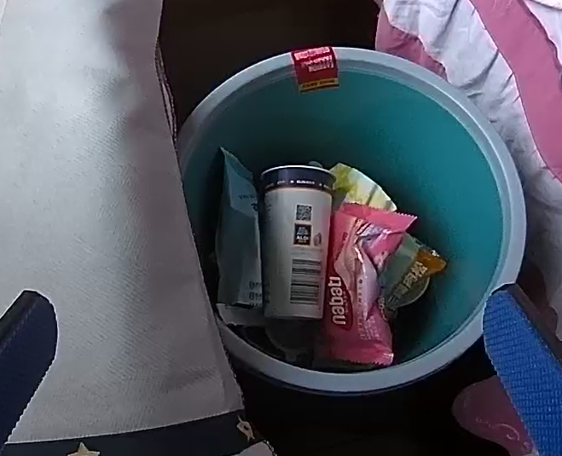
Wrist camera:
<question>The surface at 464,162 is how far from the camera? A rough figure will do. Write numbers in words.</question>
<answer>Thirty-seven centimetres</answer>
<question>The surface at 483,23 vs the surface at 96,397: is the first one nearer the camera?</question>
<answer>No</answer>
<question>I'm wondering how far the surface at 394,378 is from the surface at 152,362. A rough figure will do. Write numbers in words.</question>
<answer>Thirteen centimetres</answer>
